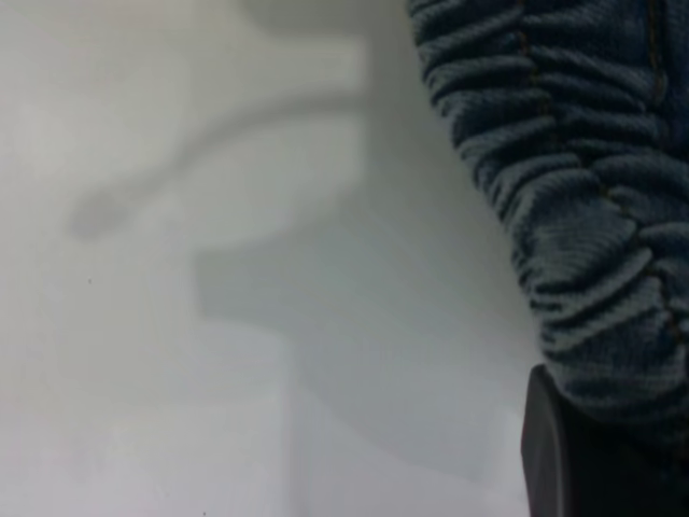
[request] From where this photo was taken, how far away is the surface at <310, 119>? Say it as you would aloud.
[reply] one hundred thirty-seven millimetres
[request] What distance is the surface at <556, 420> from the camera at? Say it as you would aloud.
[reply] one hundred four millimetres
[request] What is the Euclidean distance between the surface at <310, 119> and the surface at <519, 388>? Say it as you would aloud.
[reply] seventy-seven millimetres
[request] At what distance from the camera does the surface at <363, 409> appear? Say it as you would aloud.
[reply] one hundred fifty-three millimetres
